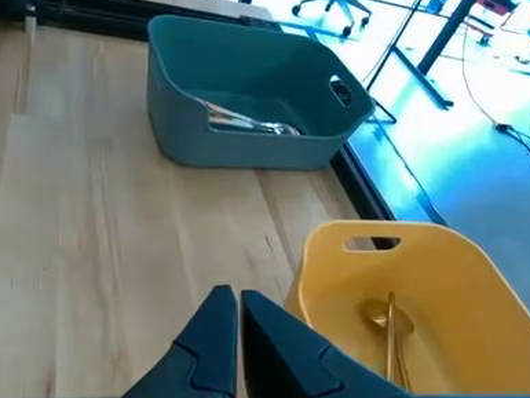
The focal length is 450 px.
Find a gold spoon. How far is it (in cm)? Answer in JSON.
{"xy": [379, 311], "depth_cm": 34.0}
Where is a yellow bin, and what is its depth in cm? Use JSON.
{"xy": [479, 350], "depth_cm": 30.8}
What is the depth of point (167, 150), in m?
0.408
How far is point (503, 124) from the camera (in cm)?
278.9
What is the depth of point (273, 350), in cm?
7.3
